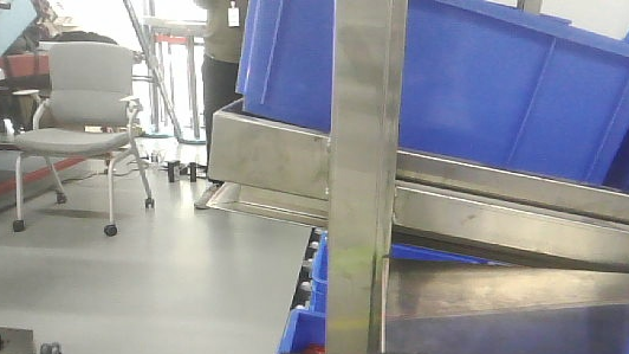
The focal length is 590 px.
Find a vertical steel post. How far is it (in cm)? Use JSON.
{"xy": [369, 26], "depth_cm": 49.9}
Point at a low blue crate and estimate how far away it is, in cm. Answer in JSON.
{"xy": [514, 89], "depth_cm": 63.6}
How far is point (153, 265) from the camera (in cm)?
226.0
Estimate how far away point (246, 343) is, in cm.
175.3
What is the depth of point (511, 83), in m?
0.63
